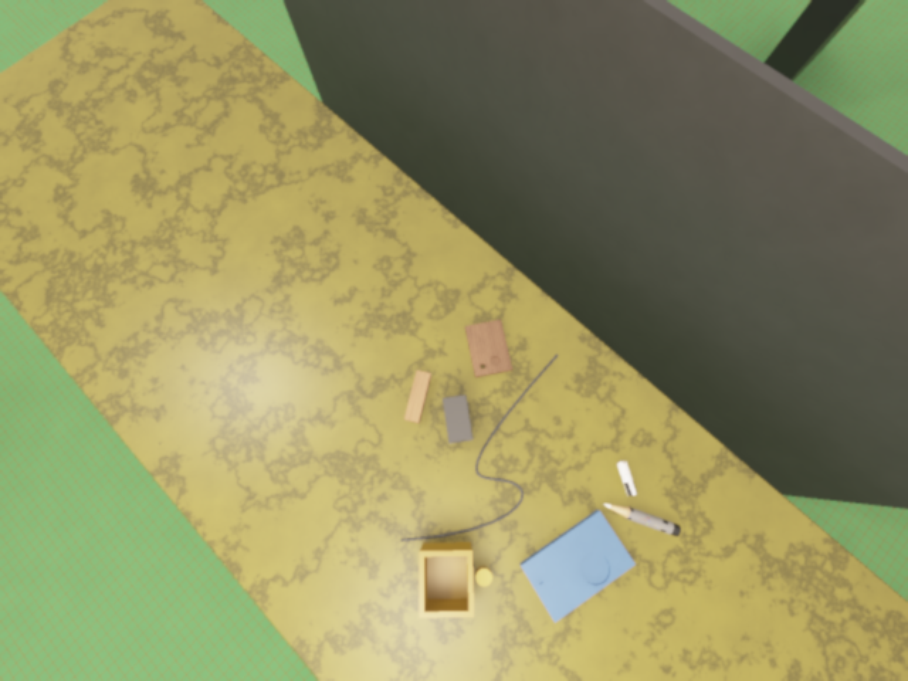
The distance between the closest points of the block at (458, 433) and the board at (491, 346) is 3.8 centimeters.
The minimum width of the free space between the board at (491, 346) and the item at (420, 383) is 7.0 centimeters.
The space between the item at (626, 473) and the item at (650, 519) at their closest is 1.5 centimeters.
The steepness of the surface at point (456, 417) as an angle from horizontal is 0 degrees.
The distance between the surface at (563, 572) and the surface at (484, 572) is 11.6 centimeters.
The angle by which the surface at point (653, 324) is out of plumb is 0 degrees.
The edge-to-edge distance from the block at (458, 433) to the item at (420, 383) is 2.9 centimeters.
